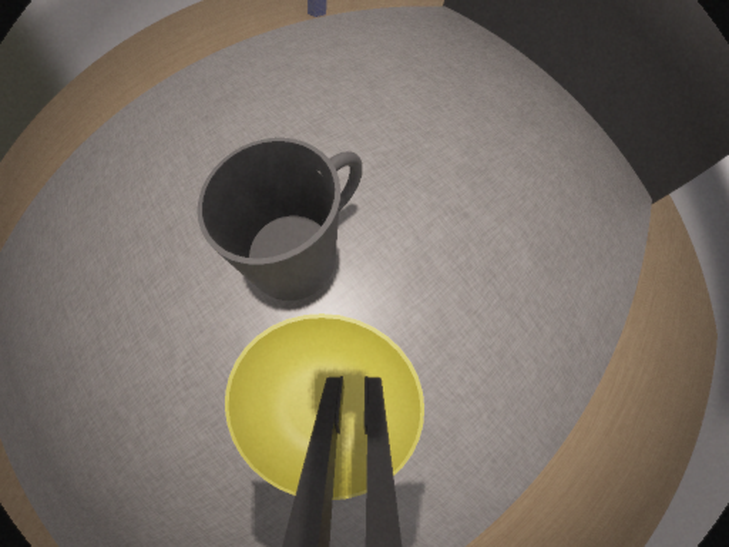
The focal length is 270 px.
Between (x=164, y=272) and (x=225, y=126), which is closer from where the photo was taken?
(x=164, y=272)

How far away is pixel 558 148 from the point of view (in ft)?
1.102

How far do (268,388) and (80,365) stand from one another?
0.247 metres

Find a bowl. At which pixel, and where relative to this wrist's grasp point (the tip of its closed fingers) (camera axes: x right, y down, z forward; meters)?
[292, 393], offset (-0.053, 0.042, 0.067)

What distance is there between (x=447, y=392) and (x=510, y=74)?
59.0cm

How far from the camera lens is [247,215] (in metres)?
0.195

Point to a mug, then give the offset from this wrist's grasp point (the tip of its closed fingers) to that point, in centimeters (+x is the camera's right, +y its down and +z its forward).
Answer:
(278, 214), offset (-7.2, -10.9, 9.8)

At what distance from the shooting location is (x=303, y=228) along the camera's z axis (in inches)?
9.28

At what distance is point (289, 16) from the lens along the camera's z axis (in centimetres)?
156.6

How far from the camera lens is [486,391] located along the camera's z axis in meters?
0.219

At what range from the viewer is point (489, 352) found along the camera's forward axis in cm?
23.0

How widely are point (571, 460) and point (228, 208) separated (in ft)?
5.683

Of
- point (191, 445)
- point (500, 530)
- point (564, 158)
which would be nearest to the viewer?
point (191, 445)

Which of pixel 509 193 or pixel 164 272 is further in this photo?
pixel 509 193

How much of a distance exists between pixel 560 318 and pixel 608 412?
1.607 metres

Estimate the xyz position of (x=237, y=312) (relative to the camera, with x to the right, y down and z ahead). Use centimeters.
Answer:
(-11.0, 3.4, 21.2)

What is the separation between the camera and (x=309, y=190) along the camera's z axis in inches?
7.45

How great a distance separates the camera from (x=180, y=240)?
22.2cm

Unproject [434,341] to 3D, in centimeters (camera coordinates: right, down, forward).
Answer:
(6.3, 6.0, 22.7)
